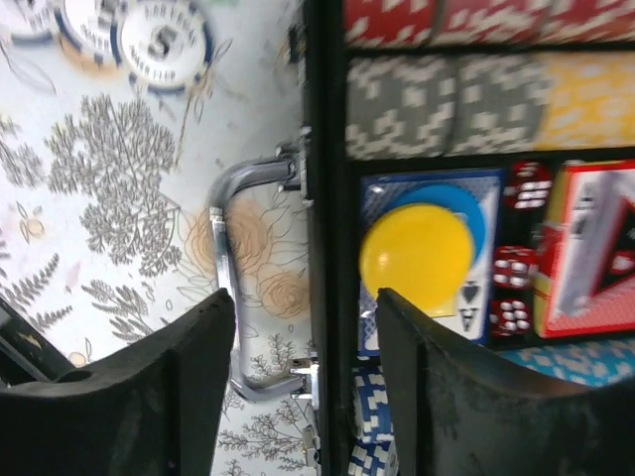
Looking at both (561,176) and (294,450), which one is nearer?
(561,176)

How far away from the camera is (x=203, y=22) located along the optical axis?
7.05 inches

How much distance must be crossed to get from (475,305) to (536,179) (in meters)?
0.07

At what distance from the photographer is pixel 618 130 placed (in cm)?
17.5

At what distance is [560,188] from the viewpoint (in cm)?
20.4

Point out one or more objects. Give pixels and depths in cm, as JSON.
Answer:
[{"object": "card deck", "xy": [621, 247], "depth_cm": 20.4}, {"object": "yellow disc", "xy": [416, 256], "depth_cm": 18.6}, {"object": "silver handle", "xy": [224, 247], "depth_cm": 21.4}]

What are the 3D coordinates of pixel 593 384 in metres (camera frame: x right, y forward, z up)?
(0.138, 0.215, -0.073)

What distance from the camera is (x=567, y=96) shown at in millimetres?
165

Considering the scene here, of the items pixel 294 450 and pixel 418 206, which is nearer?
pixel 418 206

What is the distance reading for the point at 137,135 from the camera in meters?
0.19

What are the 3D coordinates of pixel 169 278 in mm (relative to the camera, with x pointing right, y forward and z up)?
(-75, 215, -20)

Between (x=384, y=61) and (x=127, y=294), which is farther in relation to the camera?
(x=127, y=294)

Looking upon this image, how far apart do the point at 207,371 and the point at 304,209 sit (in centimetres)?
11.7

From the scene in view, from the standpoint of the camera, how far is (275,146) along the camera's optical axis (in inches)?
7.94

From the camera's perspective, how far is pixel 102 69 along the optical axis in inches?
7.11

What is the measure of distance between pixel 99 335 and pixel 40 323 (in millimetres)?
29

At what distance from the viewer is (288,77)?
193 mm

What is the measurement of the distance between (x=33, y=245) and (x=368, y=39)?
6.97 inches
